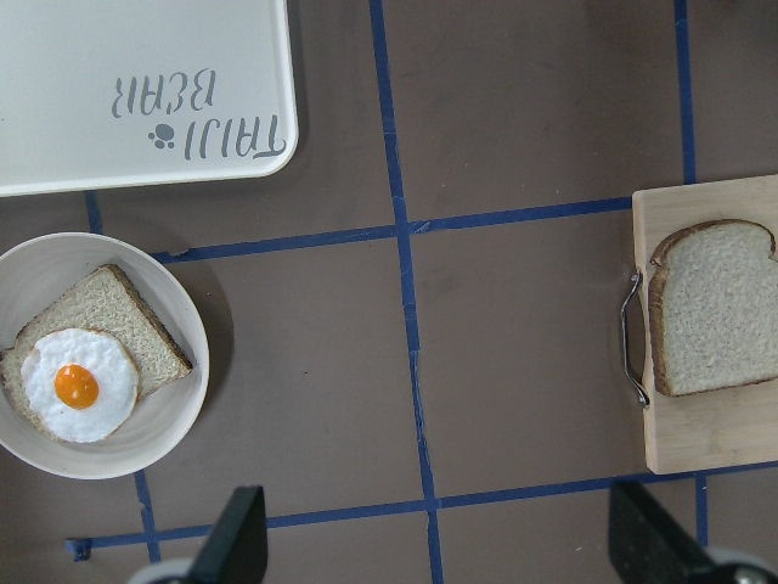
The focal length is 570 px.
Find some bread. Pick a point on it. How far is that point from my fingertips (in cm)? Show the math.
Where the fingertips would meet: at (433, 495), depth ≈ 16.0 cm
Bread: at (714, 282), depth ≈ 44.2 cm
Forward = object depth − fingertip depth = 44.2 − 16.0 = 28.2 cm
Right of the fingertips ≈ 24.1 cm
Down from the fingertips ≈ -6.5 cm
Straight-line distance = √(forward² + right² + down²) = √(28.2² + 24.1² + (-6.5)²) = 37.7 cm
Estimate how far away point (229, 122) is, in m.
0.441
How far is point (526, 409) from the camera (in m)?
0.478
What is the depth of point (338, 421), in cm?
47.6
